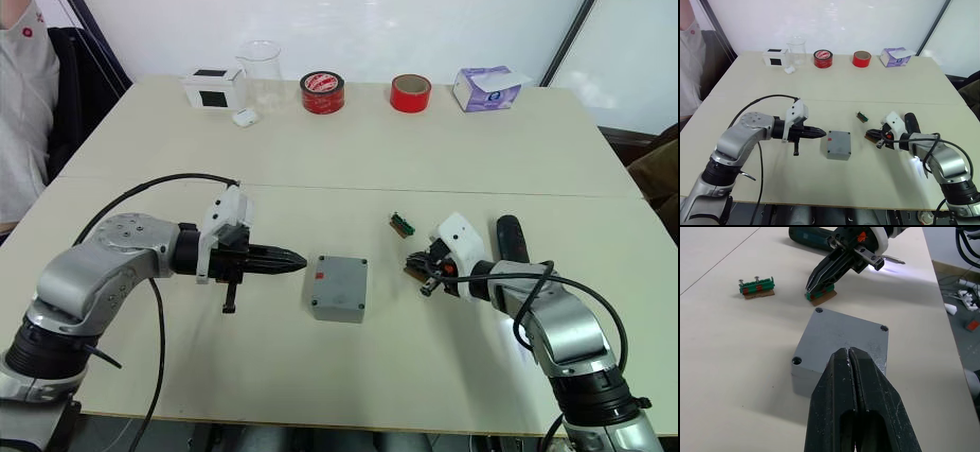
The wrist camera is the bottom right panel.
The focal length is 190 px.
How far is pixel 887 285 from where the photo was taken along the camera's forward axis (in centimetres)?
34.0

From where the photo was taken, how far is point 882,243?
0.778 ft

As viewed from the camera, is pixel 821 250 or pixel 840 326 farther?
pixel 821 250

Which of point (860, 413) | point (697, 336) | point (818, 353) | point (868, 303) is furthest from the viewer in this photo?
point (868, 303)

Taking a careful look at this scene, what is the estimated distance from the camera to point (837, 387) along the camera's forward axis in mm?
63

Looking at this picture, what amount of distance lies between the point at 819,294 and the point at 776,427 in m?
0.184

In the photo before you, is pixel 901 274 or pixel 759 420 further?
pixel 901 274

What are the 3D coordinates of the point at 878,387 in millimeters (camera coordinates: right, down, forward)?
(17, 17, 64)

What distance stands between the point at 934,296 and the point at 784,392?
321 mm

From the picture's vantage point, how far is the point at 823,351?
0.159 metres

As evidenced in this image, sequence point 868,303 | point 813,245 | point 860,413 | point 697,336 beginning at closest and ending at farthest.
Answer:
point 860,413, point 697,336, point 868,303, point 813,245

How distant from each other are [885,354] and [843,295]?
0.159 meters

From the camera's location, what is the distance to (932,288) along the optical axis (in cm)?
36.3

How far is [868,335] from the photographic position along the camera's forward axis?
0.178 meters

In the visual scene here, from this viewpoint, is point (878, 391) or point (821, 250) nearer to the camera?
point (878, 391)

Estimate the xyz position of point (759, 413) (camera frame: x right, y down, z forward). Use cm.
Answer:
(-6.3, 6.8, 16.6)

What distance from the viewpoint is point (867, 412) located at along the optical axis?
0.185 feet

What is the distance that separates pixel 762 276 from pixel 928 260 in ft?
1.264

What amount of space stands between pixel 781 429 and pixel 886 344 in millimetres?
122

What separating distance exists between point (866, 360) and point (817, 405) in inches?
1.09

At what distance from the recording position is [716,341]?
210 millimetres

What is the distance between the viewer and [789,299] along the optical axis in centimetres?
27.2

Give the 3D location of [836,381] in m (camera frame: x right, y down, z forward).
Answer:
(0.003, 0.015, 0.064)
